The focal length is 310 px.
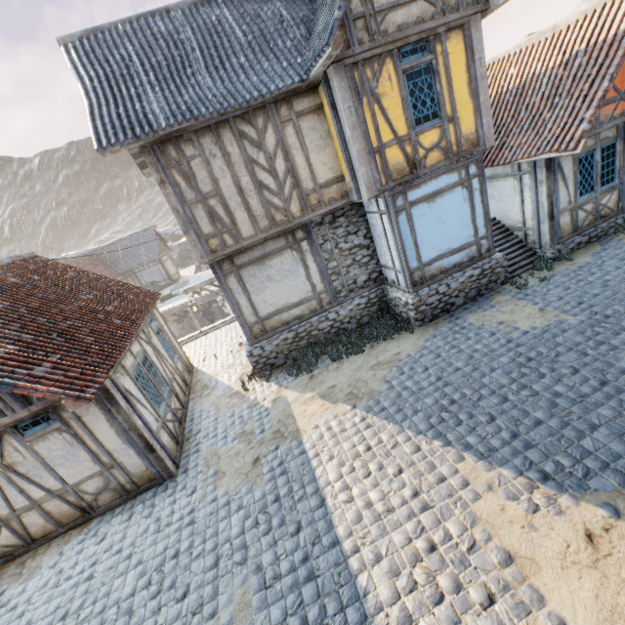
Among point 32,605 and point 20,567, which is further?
point 20,567

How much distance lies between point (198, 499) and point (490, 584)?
17.6ft

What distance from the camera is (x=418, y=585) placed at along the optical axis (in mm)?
4059

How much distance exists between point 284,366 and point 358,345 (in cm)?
252

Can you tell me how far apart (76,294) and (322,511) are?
9054 mm

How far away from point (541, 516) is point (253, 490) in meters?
4.83

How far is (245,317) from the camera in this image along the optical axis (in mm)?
9641

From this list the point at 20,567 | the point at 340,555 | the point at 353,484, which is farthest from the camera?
the point at 20,567

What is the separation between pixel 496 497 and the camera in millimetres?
4641

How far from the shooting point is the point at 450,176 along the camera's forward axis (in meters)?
8.49

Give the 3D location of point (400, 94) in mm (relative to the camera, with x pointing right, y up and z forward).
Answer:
(2142, 5290, 7574)

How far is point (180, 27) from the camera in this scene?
26.0 feet

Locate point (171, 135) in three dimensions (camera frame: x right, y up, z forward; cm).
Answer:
(-326, 409, 722)

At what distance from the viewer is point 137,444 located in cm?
691

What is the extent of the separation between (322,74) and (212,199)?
390 centimetres

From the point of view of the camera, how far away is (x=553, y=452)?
193 inches

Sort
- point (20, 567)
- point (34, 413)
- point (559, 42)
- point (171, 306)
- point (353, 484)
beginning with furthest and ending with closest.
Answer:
point (171, 306) → point (559, 42) → point (20, 567) → point (34, 413) → point (353, 484)

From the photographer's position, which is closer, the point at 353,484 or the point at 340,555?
the point at 340,555

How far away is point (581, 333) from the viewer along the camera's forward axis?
689 cm

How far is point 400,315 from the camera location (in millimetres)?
10172

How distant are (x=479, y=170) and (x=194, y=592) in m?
11.2

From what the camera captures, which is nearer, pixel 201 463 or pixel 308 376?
pixel 201 463

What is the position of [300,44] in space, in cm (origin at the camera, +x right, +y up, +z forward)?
(-31, 675, 787)
